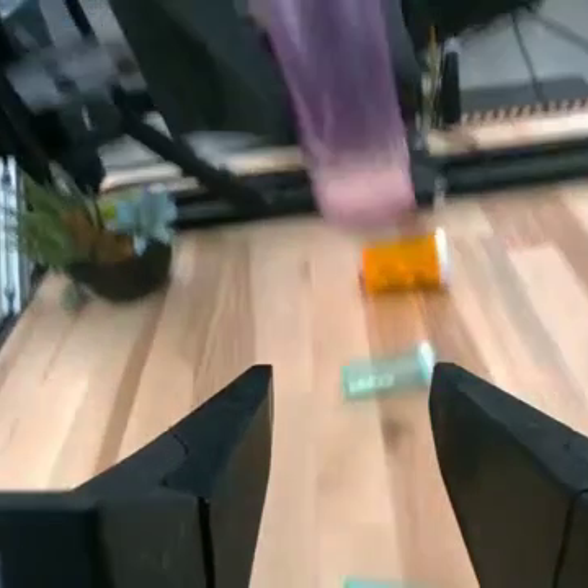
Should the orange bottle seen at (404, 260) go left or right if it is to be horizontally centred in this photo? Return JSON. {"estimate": "left"}
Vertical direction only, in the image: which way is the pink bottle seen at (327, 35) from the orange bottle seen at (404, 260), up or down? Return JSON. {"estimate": "up"}
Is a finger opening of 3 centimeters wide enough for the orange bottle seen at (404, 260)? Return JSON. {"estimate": false}
